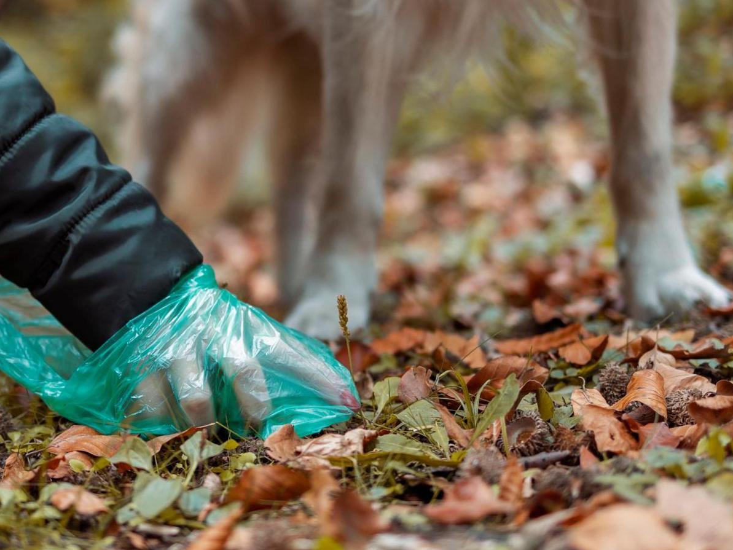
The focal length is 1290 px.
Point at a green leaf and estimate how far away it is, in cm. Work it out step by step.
Location: (498, 405)
Endpoints: (474, 439), (518, 378)
Size in the image = sqrt((518 - 474)^2 + (439 - 378)^2) = 75 px
Actual size: about 5.2 cm
Distance from the camera = focal length * actual size / size in the image = 1290 * 5.2 / 75 = 89.4 cm
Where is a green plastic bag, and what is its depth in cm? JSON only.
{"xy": [164, 363], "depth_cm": 93.9}
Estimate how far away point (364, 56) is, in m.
1.316
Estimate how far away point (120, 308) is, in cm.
95.7
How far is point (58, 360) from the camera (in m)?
1.042
